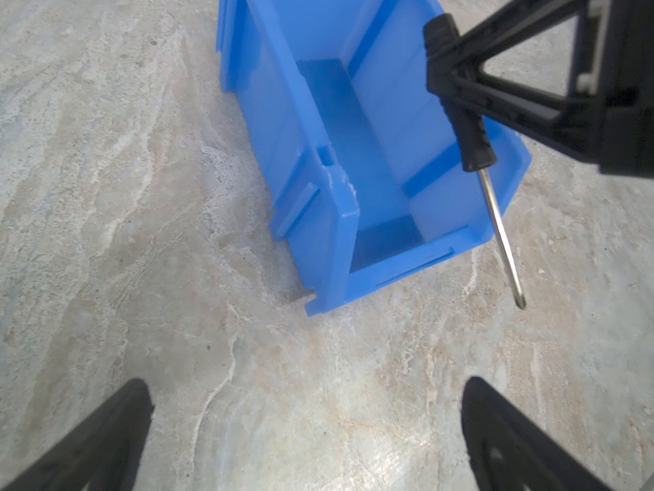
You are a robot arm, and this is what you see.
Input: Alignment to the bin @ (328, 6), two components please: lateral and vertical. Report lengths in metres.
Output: Translate 0.023 meters to the right and 0.109 meters up.
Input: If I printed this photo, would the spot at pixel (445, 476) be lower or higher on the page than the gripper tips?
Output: In the photo, the spot at pixel (445, 476) appears lower than the gripper tips.
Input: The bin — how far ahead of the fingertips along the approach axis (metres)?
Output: Roughly 0.278 meters ahead of the tips.
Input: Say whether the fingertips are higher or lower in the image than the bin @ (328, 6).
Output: The fingertips are lower in the image.
